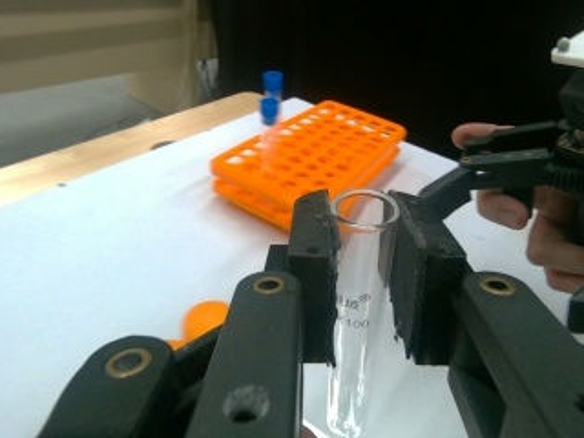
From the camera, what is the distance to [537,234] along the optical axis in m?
0.250

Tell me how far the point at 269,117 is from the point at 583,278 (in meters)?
0.252

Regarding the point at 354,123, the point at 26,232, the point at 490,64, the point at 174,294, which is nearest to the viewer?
the point at 174,294

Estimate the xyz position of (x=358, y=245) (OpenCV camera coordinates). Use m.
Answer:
(0.015, 0.006, 0.090)

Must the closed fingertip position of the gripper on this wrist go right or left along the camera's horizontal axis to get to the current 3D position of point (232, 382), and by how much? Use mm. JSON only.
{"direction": "left", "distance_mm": 25}

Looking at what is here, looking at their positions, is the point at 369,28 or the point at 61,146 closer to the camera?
the point at 369,28

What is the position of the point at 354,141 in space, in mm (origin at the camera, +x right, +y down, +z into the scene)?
(74, -91, 458)

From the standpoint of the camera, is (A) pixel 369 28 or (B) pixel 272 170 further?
(A) pixel 369 28

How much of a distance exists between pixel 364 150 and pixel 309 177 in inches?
3.70

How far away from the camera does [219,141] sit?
0.525 m

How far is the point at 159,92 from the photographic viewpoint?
1.985 m

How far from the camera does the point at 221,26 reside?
141.9 centimetres

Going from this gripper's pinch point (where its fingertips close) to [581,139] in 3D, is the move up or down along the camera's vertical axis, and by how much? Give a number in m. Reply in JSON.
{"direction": "up", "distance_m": 0.049}

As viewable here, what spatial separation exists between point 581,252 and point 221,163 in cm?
29.8

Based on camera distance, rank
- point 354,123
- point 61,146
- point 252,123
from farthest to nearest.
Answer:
point 61,146 > point 252,123 > point 354,123

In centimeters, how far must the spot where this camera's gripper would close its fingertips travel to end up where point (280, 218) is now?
26.4

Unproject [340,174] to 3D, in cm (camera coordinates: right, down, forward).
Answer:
(4.9, -4.5, 39.6)

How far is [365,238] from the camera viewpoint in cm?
8.9

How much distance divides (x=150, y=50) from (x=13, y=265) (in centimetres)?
155.6

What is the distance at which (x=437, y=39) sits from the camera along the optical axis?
41.35 inches

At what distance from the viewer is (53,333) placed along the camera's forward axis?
279 mm

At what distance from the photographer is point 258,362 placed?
2.17 inches

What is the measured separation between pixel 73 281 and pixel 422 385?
27.3 centimetres

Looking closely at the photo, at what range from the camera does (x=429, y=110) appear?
45.04 inches

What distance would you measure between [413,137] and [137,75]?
150.1 centimetres

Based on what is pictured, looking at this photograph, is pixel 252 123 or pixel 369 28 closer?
pixel 252 123

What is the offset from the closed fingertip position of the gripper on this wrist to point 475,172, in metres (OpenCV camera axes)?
(0.092, -0.034, 0.117)
